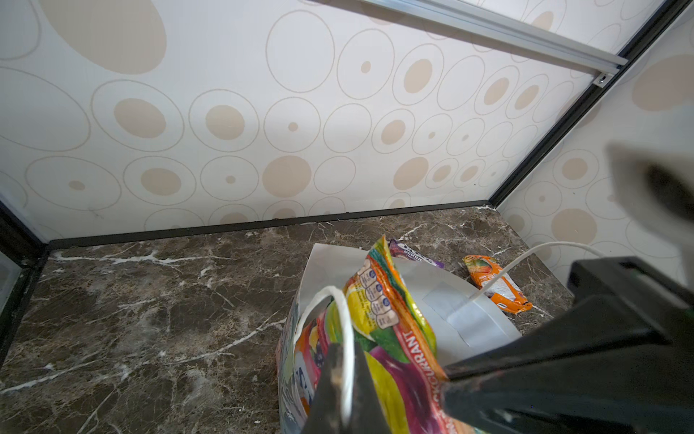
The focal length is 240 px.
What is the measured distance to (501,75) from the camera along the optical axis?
51.7 cm

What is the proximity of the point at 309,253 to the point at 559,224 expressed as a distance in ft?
2.50

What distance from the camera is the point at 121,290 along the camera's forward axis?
392 millimetres

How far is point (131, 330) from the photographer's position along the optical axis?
362 millimetres

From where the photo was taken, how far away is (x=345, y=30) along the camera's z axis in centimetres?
35.9

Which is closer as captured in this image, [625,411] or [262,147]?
[625,411]

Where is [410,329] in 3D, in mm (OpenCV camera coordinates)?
(34, 54, 124)

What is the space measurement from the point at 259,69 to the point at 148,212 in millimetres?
330

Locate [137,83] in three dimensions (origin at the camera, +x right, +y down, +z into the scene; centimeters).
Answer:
(-27.3, -16.6, 32.0)

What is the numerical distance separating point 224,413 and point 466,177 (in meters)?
0.79

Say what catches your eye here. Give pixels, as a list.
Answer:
- purple packet (413,255)

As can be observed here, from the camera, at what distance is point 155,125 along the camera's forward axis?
14.30 inches

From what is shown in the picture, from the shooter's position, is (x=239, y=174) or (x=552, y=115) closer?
(x=239, y=174)

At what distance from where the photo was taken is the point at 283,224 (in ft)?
1.85

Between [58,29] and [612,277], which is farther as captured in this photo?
[58,29]

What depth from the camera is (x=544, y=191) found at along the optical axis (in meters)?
0.77

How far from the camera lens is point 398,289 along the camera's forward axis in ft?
0.44

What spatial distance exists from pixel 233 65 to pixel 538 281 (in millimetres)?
838
